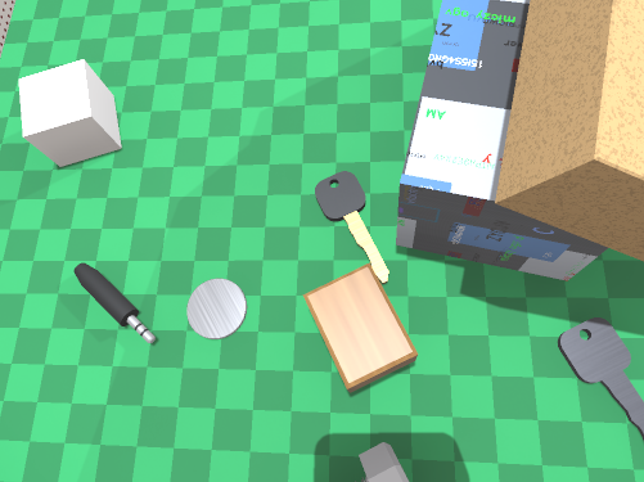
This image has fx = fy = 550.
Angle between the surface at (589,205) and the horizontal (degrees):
90 degrees
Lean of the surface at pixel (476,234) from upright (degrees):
0 degrees
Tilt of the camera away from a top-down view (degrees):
19 degrees
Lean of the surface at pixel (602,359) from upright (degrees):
90 degrees
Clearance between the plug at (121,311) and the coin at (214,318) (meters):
0.014 metres
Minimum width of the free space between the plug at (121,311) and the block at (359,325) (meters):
0.062 metres
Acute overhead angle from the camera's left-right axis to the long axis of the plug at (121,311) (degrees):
41 degrees
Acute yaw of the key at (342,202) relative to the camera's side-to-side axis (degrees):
65 degrees
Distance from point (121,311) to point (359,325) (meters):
0.095 metres
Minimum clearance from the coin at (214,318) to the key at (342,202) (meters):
0.045 metres
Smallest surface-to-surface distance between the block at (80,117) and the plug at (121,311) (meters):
0.051 metres
